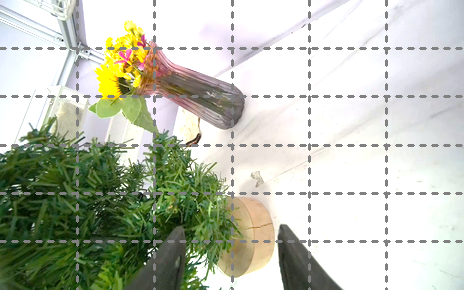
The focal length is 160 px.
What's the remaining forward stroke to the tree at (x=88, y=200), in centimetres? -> Something like 4.2 cm.
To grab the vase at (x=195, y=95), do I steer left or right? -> Easy: left.
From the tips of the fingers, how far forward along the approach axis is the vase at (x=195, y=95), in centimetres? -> About 26.9 cm, forward only.
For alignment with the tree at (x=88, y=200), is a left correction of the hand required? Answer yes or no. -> yes
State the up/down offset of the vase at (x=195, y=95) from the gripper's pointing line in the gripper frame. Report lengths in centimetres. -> That's 1.9 cm up, gripper frame.
